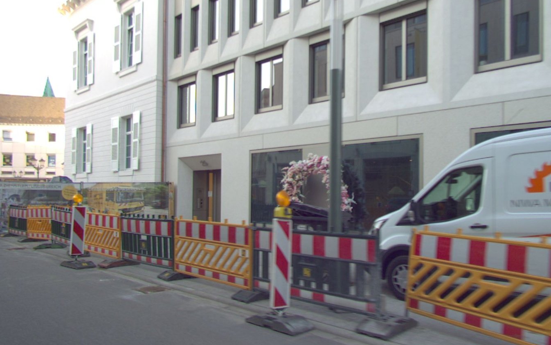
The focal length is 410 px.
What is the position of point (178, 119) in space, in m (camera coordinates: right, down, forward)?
(-4.38, -2.33, 18.81)

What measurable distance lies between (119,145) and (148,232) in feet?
47.7

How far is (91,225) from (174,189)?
28.8ft

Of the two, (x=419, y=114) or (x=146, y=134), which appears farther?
(x=146, y=134)

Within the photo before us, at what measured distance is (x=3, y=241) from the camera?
1393 cm

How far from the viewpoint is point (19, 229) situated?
14.0 m

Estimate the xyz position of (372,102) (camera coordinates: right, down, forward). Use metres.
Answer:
(2.75, -1.92, 11.47)

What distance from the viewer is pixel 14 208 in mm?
15017

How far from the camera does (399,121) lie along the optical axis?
35.3 feet

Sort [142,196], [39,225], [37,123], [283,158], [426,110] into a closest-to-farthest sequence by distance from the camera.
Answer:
[426,110] < [39,225] < [142,196] < [283,158] < [37,123]

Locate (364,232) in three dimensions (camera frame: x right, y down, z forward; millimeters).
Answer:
(1021, 665, 4621)

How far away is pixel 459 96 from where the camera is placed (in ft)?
31.9

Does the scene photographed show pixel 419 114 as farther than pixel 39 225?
No

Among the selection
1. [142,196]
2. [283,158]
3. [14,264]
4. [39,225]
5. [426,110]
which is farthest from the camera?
[283,158]

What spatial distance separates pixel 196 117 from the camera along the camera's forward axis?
20090mm

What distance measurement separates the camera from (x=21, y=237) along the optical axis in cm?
1476

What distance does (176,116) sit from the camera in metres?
18.8

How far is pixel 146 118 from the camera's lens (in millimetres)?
19334

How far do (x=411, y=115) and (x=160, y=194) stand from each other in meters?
11.7

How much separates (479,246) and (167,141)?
1647cm

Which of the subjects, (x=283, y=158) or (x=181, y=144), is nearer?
(x=181, y=144)

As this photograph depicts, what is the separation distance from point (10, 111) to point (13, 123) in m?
3.97

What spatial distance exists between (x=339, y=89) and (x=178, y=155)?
13.6 metres
